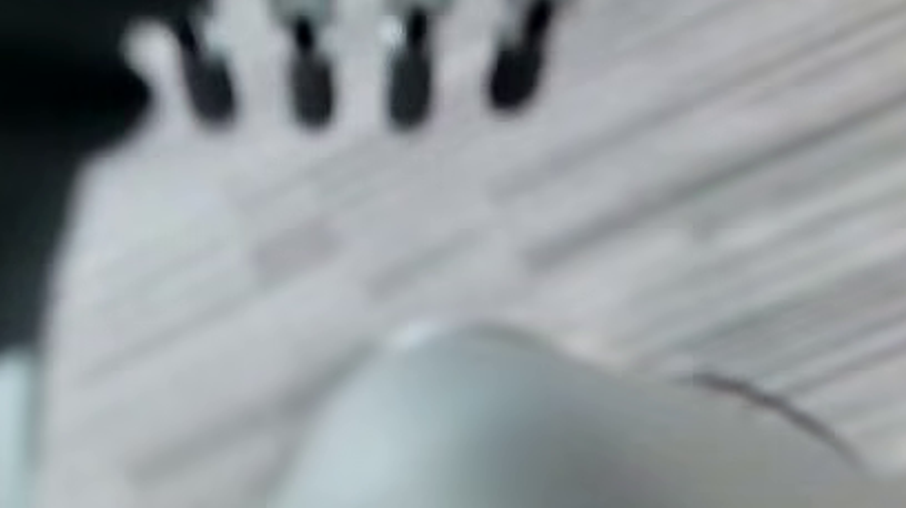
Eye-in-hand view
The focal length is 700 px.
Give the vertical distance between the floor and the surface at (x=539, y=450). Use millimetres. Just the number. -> 510
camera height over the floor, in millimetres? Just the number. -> 636
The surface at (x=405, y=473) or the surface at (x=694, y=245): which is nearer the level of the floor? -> surface at (x=694, y=245)
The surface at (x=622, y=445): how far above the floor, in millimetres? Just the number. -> 507
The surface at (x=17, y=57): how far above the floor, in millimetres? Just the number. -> 558
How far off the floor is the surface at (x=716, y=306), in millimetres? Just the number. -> 0
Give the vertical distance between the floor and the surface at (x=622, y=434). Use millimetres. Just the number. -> 505
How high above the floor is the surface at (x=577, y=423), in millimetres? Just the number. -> 503
